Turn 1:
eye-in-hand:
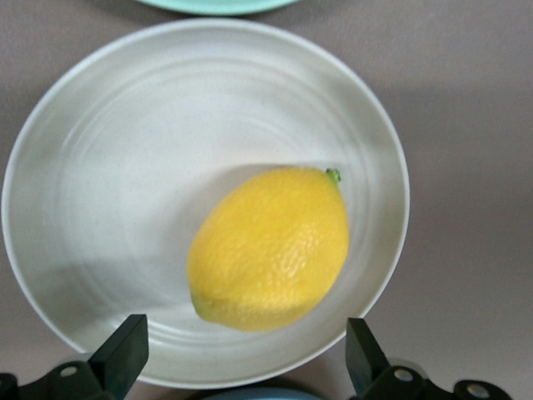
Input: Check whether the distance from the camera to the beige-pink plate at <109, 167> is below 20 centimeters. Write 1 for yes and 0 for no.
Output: 1
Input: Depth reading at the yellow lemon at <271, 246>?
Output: Depth: 14.3 centimeters.
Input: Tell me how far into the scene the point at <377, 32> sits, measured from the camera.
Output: It's roughly 16.6 centimeters from the lens.
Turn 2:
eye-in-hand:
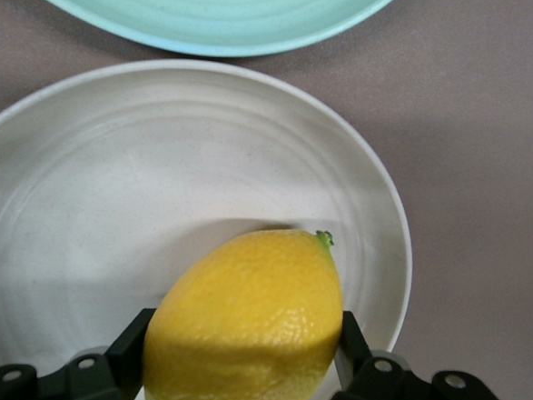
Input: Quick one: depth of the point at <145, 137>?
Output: Maybe 13.9 centimeters.
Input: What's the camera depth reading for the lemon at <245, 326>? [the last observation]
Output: Somewhere near 12.0 centimeters.
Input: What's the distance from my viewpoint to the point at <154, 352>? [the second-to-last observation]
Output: It's 18.9 centimeters away.
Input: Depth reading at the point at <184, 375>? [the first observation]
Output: Maybe 19.1 centimeters.
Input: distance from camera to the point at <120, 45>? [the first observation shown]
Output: 13.3 centimeters from the camera.
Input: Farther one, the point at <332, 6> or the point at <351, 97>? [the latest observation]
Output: The point at <351, 97> is the farther one.
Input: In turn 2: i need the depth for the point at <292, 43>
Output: 12.5 centimeters from the camera.
